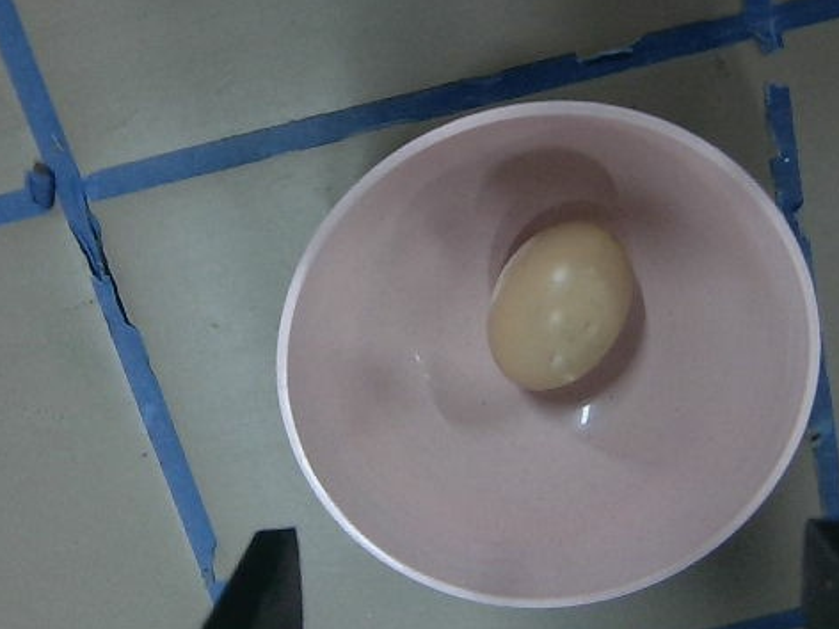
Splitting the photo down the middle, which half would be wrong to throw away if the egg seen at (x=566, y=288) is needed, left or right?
Right.
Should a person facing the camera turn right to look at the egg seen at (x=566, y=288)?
No.
